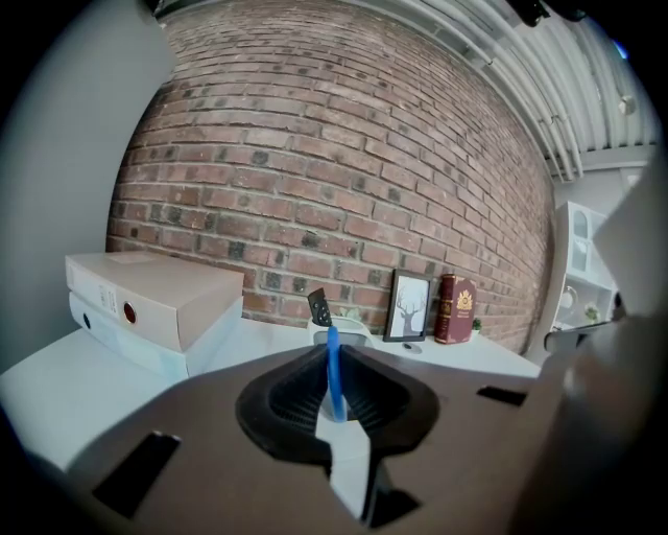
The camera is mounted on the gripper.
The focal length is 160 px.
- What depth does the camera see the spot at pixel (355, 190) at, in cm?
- ~38.3 cm
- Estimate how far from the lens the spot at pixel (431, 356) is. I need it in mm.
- ~349 mm
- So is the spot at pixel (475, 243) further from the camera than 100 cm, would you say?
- No
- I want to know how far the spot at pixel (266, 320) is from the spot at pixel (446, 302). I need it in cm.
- ~54.1 cm
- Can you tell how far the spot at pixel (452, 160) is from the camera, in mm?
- ~428 mm
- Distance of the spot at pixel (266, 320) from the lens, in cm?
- ~38.4 cm
